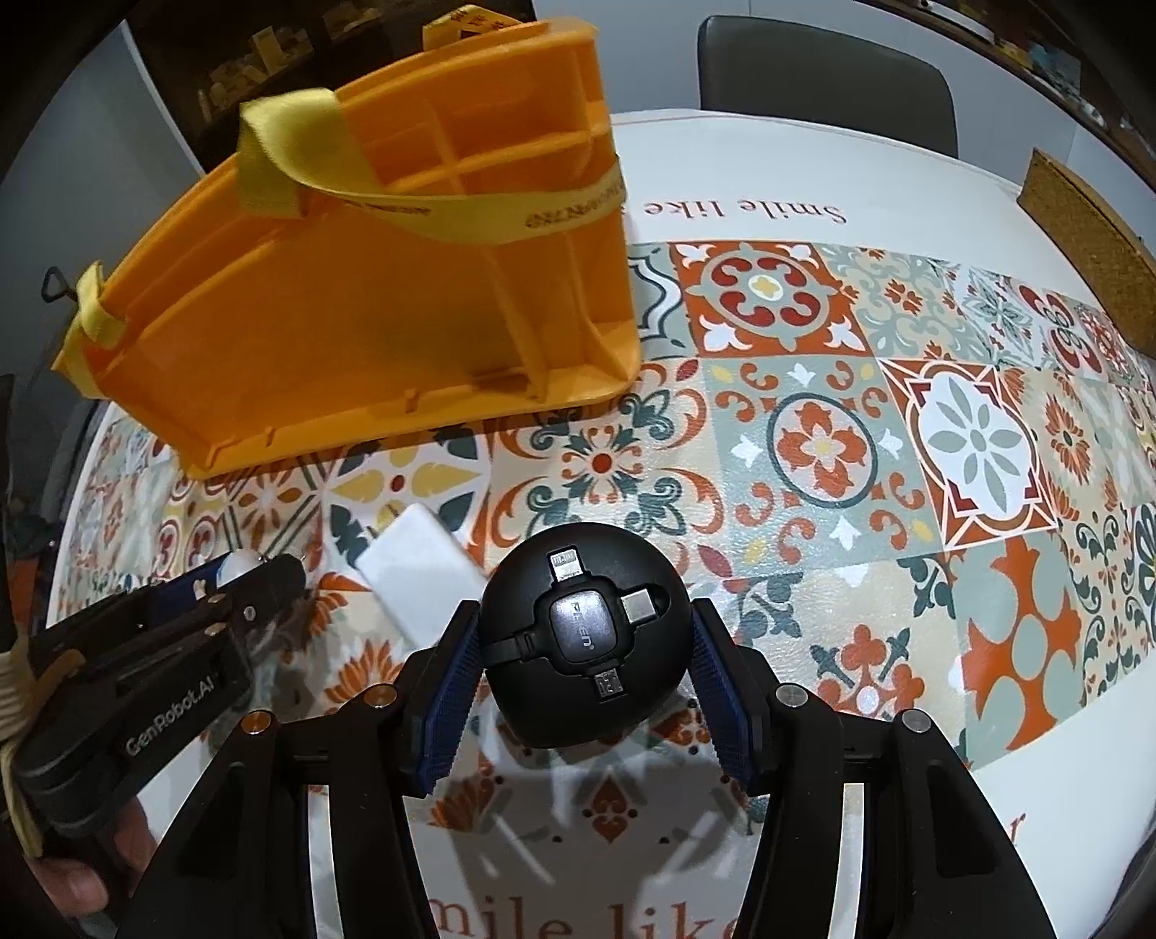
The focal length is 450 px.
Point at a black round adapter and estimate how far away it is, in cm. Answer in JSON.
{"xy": [584, 620], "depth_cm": 9.9}
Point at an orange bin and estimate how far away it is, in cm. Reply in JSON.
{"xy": [259, 337], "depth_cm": 13.2}
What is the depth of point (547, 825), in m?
0.12
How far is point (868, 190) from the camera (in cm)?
25.1
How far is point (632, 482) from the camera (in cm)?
17.1
